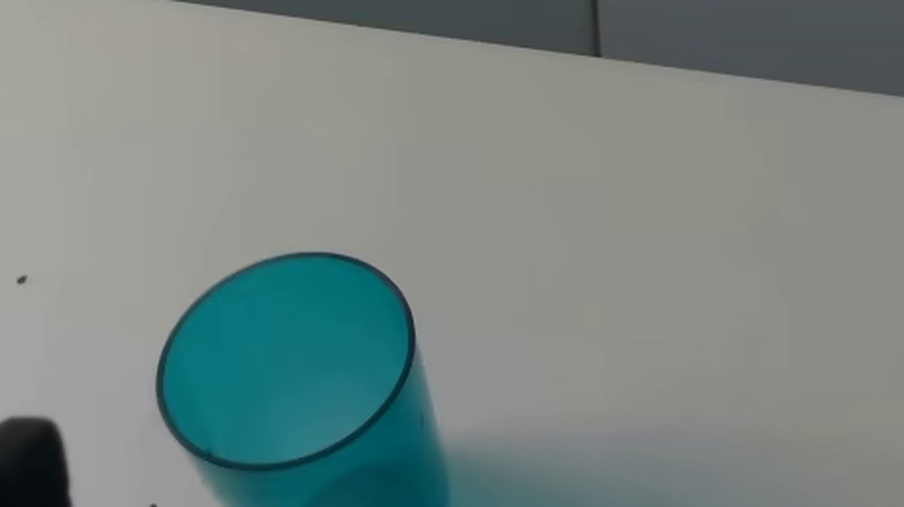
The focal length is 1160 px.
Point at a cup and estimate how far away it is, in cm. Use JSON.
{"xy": [292, 381], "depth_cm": 38.1}
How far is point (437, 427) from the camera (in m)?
0.412
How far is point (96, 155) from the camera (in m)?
0.503
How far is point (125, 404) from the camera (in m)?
0.420
